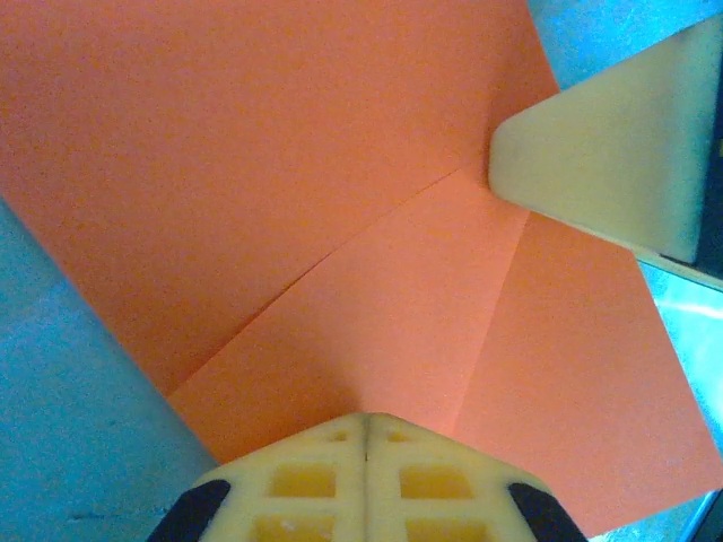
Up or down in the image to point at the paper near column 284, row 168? I'd say up.
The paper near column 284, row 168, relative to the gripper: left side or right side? Going by the photo, left.
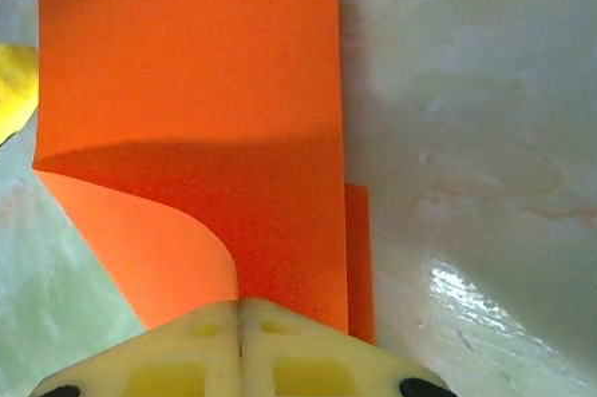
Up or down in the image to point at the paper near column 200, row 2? I'd say up.
